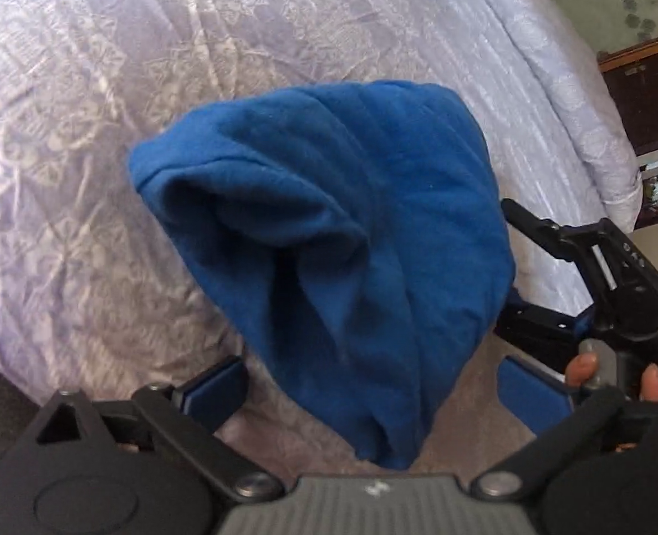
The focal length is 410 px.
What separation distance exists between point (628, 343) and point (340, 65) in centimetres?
26.6

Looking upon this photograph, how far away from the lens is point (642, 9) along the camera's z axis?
1.302m

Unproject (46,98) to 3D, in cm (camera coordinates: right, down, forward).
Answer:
(-10.1, -5.8, 11.1)

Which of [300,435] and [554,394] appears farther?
[300,435]

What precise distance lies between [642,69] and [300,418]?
2.529 meters

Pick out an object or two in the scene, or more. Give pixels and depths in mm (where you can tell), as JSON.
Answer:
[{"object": "blue pants", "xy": [334, 239]}, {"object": "lilac patterned bedspread", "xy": [90, 67], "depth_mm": 126}]

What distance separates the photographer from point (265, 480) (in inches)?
2.48

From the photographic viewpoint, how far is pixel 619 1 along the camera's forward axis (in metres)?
1.335

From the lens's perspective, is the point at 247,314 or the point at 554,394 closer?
the point at 554,394

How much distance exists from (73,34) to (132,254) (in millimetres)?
94

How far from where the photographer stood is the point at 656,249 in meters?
1.639

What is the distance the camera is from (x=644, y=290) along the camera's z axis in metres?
0.199

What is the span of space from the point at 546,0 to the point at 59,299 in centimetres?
135.8

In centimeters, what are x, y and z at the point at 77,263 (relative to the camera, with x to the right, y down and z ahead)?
(-7.9, -0.1, 11.2)

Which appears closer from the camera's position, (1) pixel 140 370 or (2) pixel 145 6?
(1) pixel 140 370

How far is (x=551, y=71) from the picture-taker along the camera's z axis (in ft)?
2.491

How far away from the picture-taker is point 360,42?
0.279 metres

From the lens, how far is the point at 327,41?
24.7cm
